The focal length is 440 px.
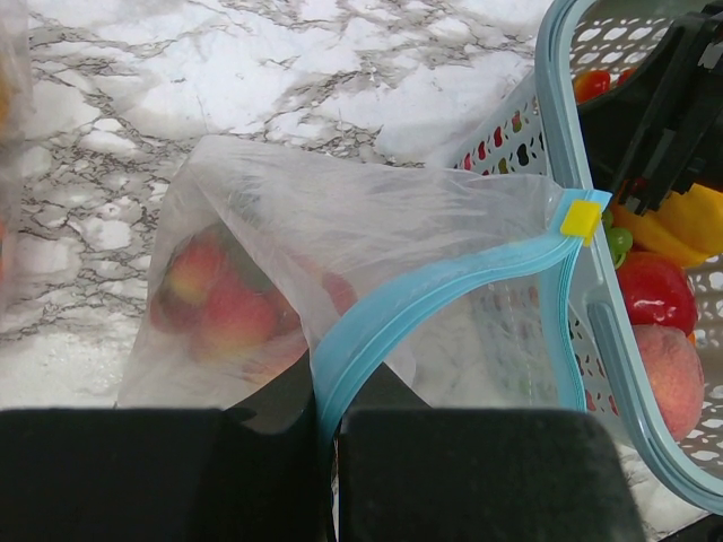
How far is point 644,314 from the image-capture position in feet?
0.95

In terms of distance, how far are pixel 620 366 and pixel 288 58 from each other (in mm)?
331

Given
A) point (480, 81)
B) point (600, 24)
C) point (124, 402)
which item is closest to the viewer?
point (600, 24)

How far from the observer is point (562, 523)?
1.12 inches

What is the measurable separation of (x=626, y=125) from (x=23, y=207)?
1.237 feet

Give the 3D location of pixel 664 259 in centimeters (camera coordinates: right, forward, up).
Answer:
(21.1, 30.9, 1.3)

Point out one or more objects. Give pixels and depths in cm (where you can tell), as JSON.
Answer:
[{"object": "zip-top bag", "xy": [340, 226]}, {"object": "yellow slider", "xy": [581, 218], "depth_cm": 14.7}]

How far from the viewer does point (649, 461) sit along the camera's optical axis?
0.699ft

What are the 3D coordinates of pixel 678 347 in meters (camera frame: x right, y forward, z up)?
(0.182, 0.255, -0.041)

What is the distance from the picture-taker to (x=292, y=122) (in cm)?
35.9

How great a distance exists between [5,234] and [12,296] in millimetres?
40

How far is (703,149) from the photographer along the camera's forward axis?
0.713 feet

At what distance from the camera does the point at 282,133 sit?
1.166ft

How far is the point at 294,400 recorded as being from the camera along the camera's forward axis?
82mm

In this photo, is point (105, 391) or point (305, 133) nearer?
point (105, 391)

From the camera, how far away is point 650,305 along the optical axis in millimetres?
291

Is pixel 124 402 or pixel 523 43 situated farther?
pixel 523 43

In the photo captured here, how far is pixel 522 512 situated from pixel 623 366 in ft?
0.73
